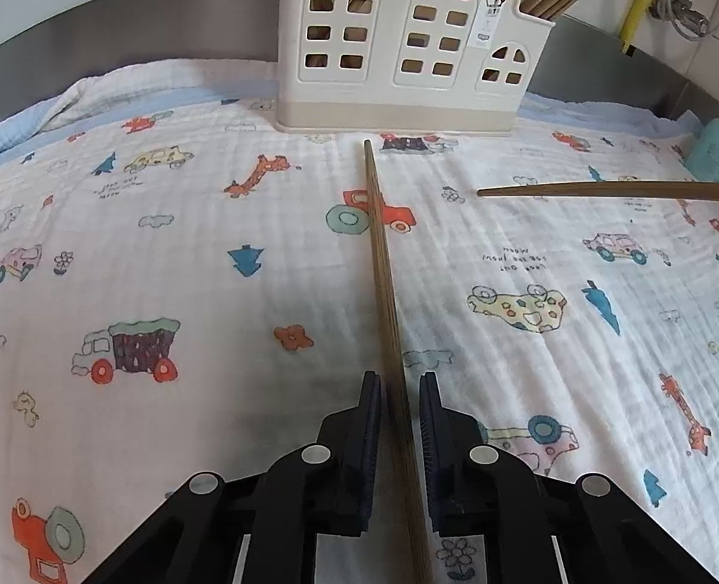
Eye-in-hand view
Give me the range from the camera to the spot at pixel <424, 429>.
Approx. 9.3 cm.
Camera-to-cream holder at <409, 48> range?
Approx. 19.2 cm.
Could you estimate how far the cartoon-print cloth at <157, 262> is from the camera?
Approx. 15.3 cm.
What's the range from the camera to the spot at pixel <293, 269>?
Approx. 15.7 cm.
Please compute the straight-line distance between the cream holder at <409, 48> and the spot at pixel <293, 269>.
Approx. 15.7 cm.
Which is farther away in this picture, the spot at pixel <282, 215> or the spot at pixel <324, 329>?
The spot at pixel <282, 215>.
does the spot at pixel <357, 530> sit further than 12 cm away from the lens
No.
